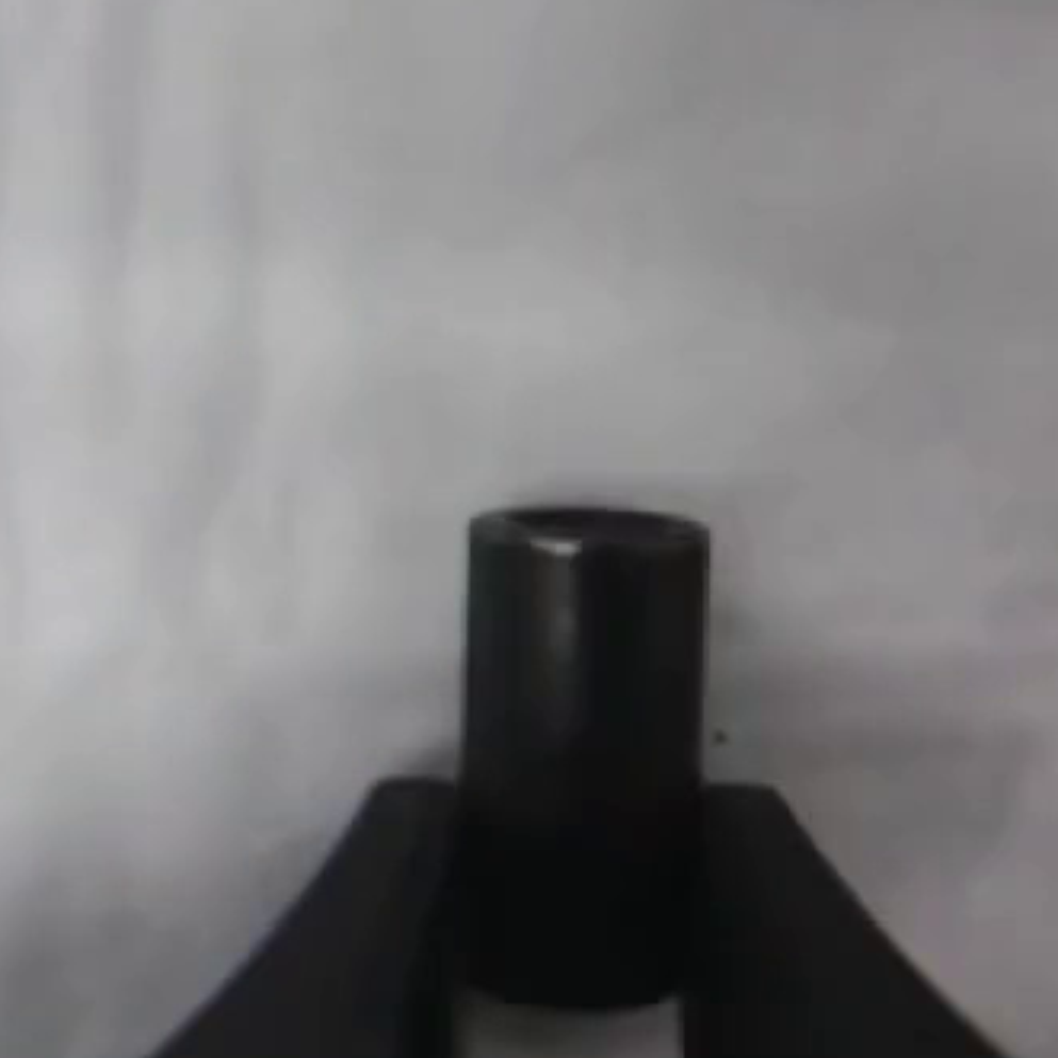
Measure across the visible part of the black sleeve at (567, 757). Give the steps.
Real size ~ 1.8 cm
Opposite edges: (462, 754), (702, 763)
Apparent size = sqrt((702 - 462)**2 + (763 - 754)**2) = 240 px
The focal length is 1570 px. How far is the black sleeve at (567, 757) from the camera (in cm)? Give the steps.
Depth = focal length * real size / apparent size = 1570 * 1.8 / 240 = 11.8 cm
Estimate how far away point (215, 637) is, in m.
0.122
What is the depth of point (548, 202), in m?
0.123
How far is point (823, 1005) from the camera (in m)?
0.084
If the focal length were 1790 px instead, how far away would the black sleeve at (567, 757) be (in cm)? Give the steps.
Depth = focal length * real size / apparent size = 1790 * 1.8 / 240 = 13.4 cm
